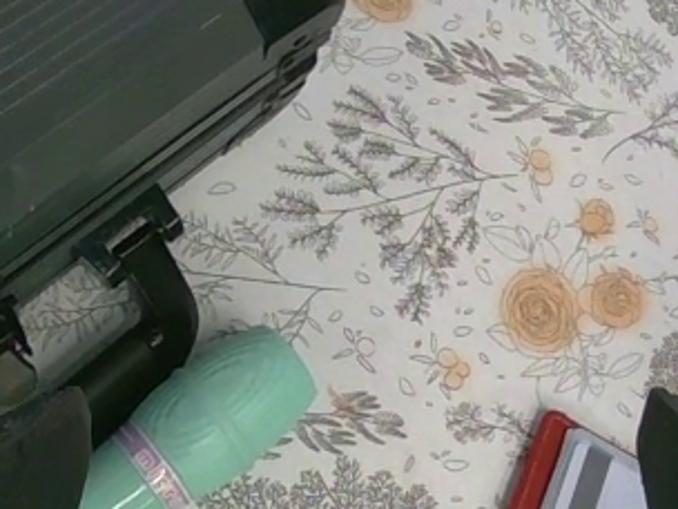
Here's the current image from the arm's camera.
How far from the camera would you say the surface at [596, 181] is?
45.4 centimetres

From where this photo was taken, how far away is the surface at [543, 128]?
45.2 centimetres

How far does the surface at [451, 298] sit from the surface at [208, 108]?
15.3 centimetres

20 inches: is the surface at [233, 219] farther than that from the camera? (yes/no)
no

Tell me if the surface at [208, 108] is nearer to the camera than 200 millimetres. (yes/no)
no

